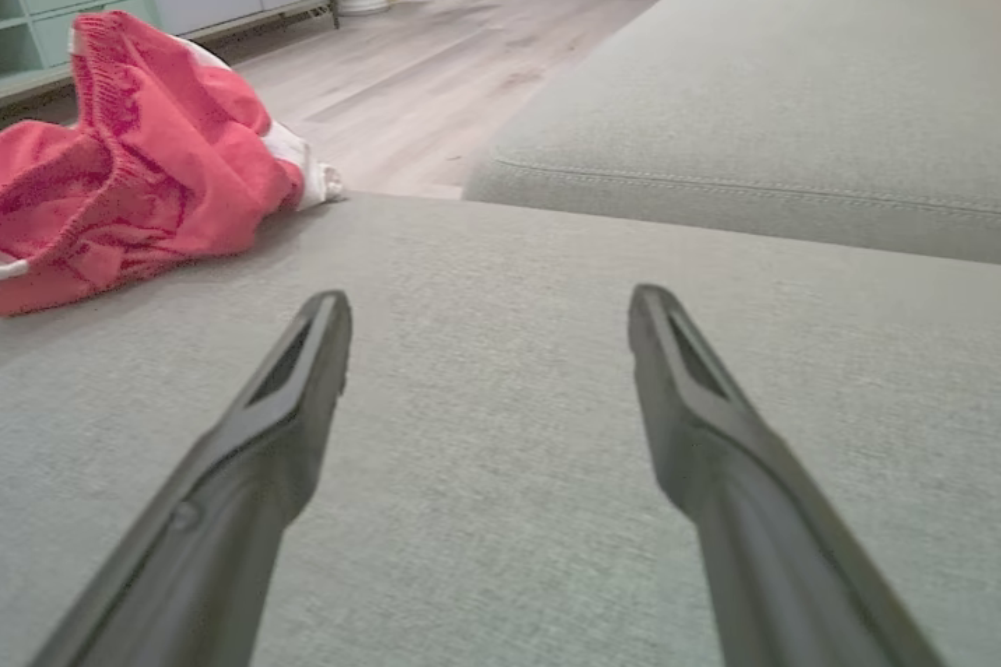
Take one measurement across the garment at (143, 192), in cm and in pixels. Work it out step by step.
True span: about 16.2 cm
Edges: (60, 304), (234, 71)
Span in pixels = sqrt((234 - 60)^2 + (304 - 71)^2) = 291 px
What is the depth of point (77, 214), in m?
0.335
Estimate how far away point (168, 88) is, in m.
0.401
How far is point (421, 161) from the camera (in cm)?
156.9
